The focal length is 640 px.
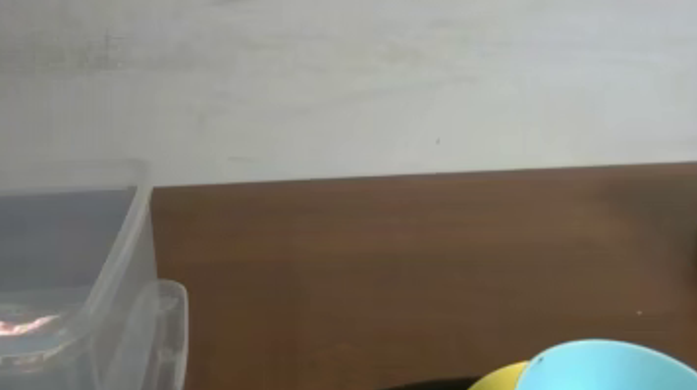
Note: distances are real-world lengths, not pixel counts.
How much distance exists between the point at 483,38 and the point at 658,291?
0.276 m

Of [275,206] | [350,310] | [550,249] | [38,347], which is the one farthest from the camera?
[275,206]

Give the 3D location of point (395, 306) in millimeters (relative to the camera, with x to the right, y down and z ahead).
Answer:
(33, 77, 433)

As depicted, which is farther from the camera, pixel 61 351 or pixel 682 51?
pixel 682 51

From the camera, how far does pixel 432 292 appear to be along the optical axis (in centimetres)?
44.7

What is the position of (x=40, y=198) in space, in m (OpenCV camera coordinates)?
(-0.188, 0.003, 0.398)

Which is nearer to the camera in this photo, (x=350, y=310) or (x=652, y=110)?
(x=350, y=310)

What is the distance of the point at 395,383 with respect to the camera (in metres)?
0.362

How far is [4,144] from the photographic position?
594 millimetres

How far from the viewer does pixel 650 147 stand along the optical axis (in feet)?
2.125

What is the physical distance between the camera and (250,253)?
504 millimetres

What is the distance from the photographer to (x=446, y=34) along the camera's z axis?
1.922 ft

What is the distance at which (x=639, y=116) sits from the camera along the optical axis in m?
0.634

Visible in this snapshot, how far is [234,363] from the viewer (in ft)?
1.254

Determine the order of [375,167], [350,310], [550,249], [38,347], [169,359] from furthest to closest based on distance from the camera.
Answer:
1. [375,167]
2. [550,249]
3. [350,310]
4. [169,359]
5. [38,347]

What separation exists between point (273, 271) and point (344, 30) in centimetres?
23.1

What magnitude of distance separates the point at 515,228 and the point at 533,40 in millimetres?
183

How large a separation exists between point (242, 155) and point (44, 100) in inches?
6.98

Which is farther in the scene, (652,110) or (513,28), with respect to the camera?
(652,110)

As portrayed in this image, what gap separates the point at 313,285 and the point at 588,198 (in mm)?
282

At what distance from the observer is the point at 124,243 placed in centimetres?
29.7

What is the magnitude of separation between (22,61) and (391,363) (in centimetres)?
41.8

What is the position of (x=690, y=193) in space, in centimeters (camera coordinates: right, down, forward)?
(32.4, -0.2, 59.2)
